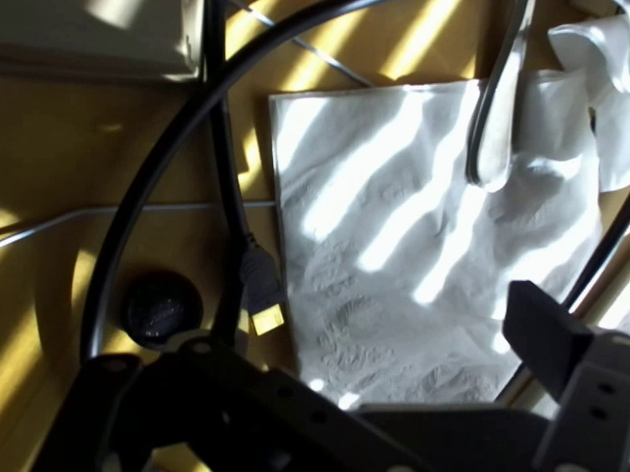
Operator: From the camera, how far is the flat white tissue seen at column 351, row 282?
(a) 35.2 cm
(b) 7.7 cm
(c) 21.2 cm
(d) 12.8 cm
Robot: (c) 21.2 cm
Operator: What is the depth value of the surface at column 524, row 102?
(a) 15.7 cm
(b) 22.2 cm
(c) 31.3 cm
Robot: (b) 22.2 cm
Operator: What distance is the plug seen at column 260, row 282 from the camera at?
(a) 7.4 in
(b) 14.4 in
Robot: (a) 7.4 in
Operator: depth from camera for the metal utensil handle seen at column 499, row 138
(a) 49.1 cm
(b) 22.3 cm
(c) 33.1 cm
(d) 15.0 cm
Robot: (b) 22.3 cm
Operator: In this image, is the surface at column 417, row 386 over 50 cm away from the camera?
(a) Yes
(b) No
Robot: (b) No
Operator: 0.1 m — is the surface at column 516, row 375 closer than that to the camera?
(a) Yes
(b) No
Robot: (b) No
